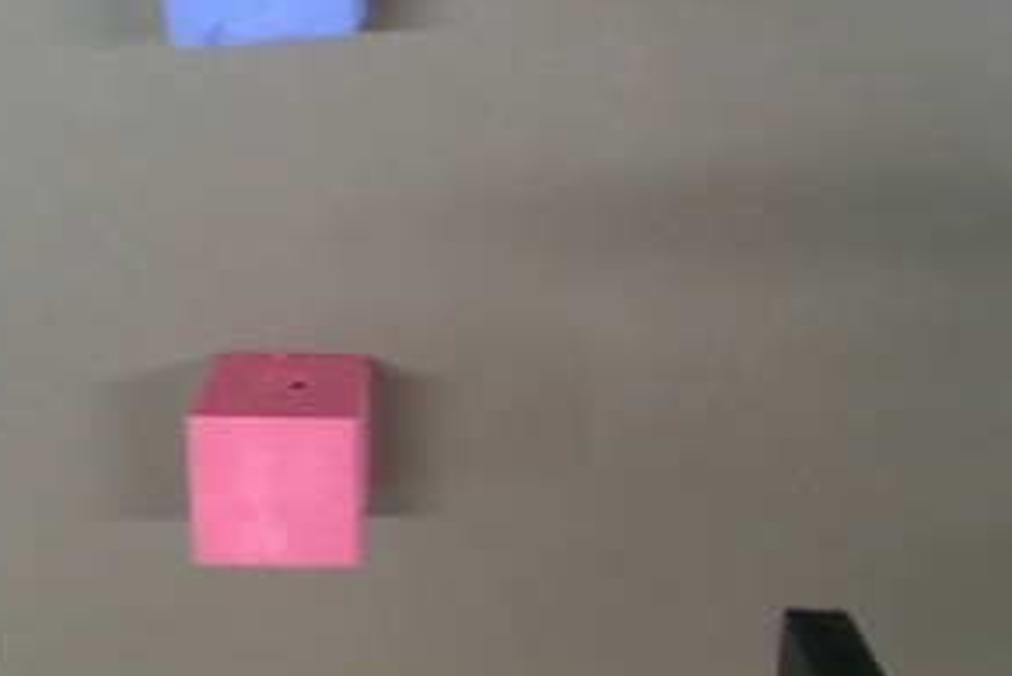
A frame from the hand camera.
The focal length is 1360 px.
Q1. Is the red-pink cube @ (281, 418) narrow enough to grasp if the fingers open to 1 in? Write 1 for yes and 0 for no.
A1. 0

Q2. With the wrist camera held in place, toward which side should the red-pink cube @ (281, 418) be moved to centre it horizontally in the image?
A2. Right

